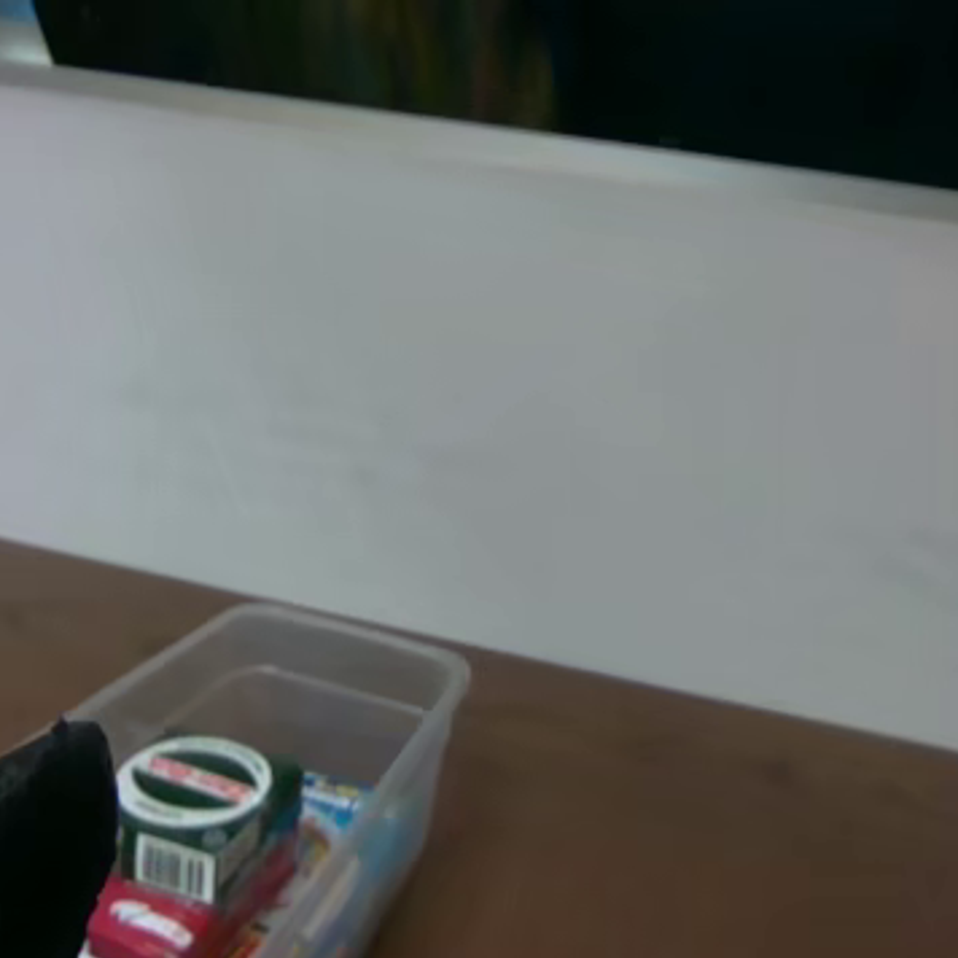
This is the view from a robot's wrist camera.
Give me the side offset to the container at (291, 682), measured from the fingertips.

12.9 cm to the left, approximately.

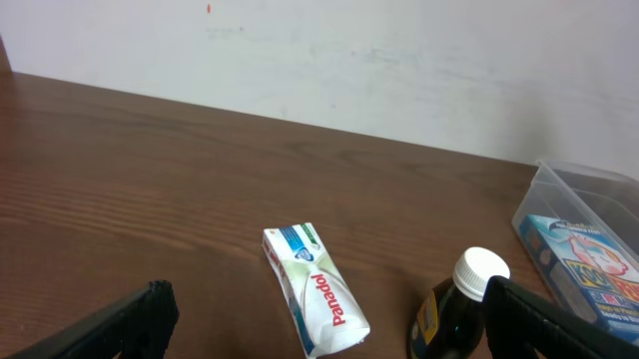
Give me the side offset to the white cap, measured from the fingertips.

10.1 cm to the right, approximately.

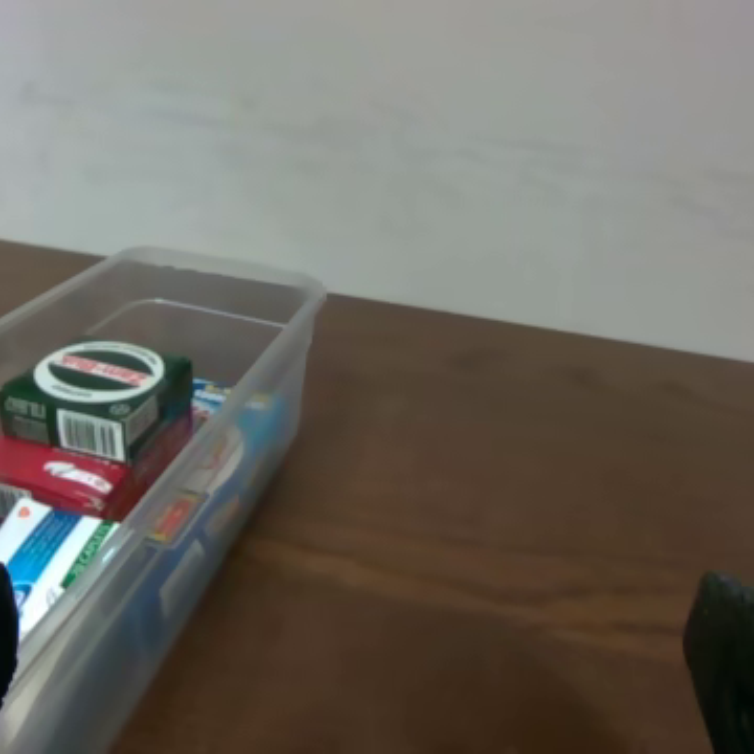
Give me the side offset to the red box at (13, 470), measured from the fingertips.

13.8 cm to the left, approximately.

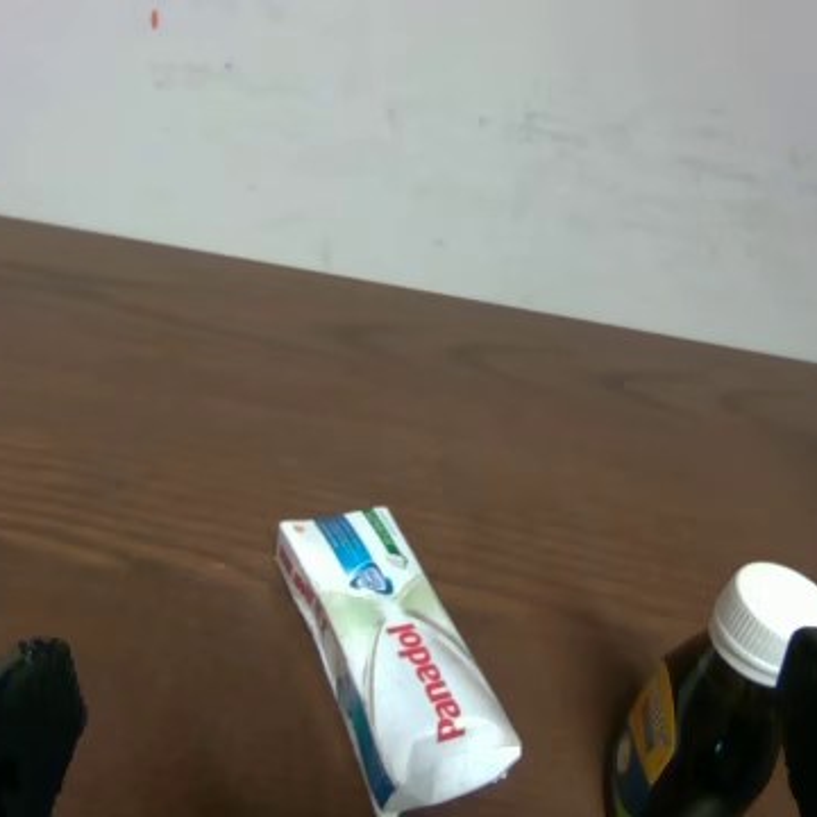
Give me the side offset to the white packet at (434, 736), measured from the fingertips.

0.7 cm to the right, approximately.

